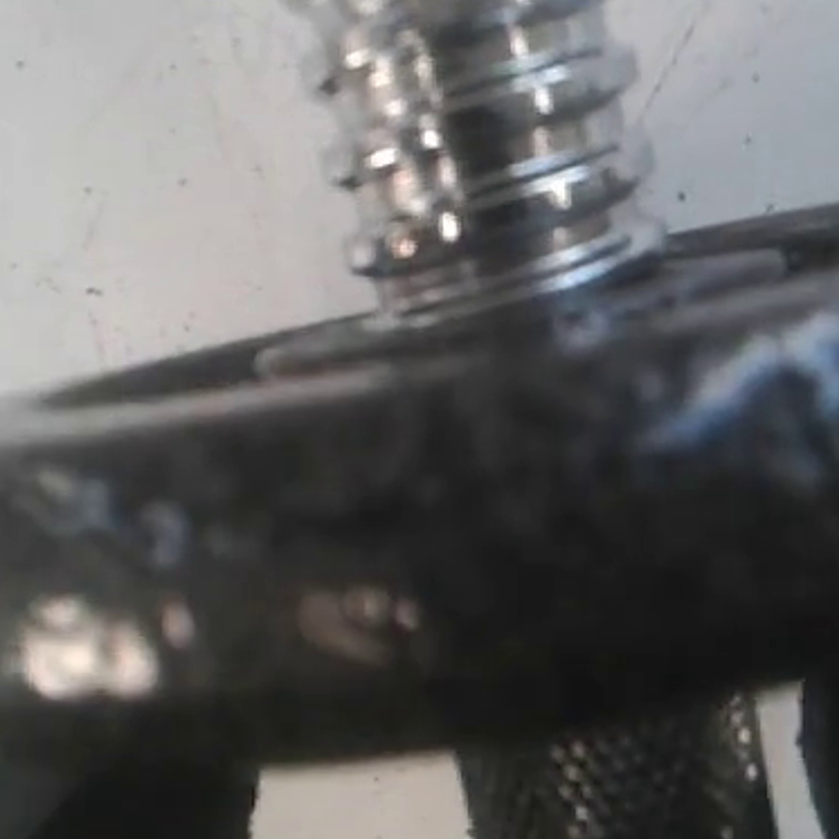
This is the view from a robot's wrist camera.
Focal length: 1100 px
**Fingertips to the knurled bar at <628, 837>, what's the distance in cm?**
3.4 cm

